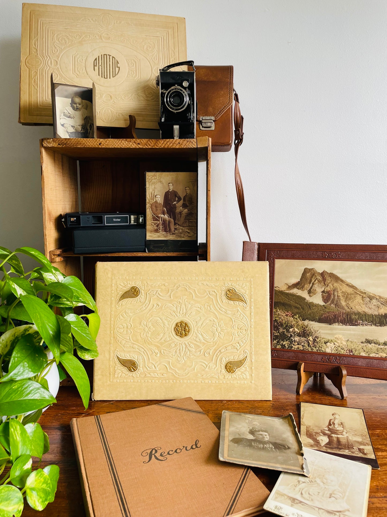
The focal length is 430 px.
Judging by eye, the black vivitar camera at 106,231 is 85.1 centimeters from the camera.
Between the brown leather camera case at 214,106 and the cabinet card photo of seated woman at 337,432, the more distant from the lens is the brown leather camera case.
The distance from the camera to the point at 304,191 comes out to 102.5 centimeters.
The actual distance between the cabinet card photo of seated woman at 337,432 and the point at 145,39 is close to 84.6 centimeters.
